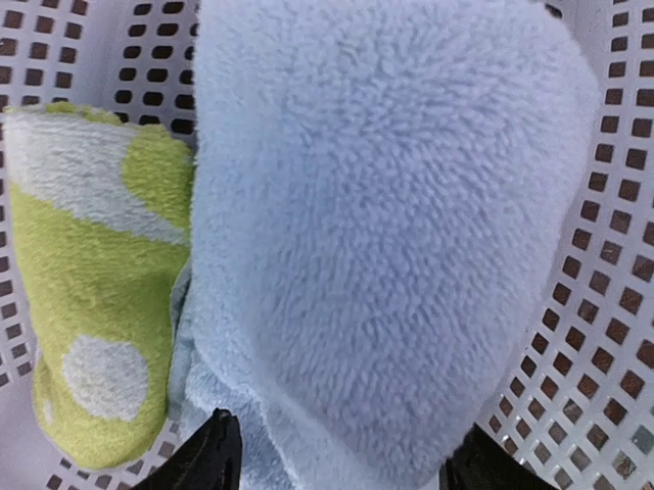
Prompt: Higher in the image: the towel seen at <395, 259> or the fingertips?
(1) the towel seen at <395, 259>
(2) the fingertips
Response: (1)

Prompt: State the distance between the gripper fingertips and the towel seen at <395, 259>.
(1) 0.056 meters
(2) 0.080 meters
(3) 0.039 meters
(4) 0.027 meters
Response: (1)

